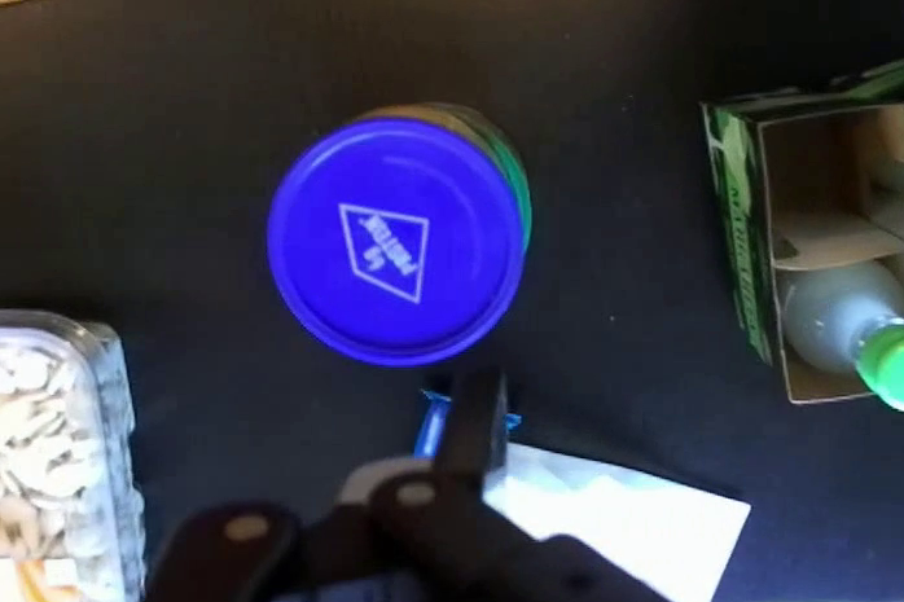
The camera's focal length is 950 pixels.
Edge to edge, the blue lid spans 87 millimeters.
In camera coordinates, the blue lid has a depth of 330 millimeters.
